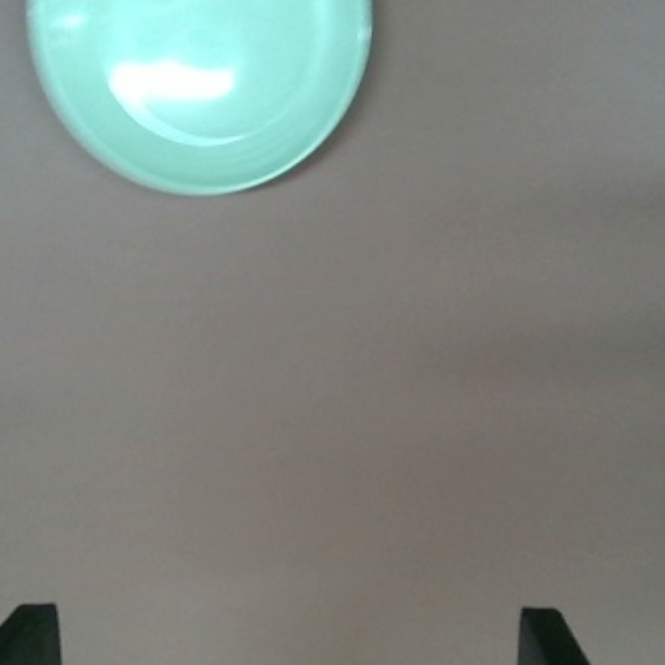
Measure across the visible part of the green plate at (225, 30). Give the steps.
Physical span ≈ 20.3 cm
Edges: (29, 30), (370, 30)
Span in the image = 370 − 29 = 341 px
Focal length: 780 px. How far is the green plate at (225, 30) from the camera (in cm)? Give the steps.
Distance = focal length × physical span ÷ span in the image = 780 × 20.3 ÷ 341 = 46.4 cm
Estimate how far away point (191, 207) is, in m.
0.512
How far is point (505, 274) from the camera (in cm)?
51.8
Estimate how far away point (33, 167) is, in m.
0.507
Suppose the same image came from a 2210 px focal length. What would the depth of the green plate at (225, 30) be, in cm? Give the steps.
Distance = focal length × physical span ÷ span in the image = 2210 × 20.3 ÷ 341 = 131.6 cm
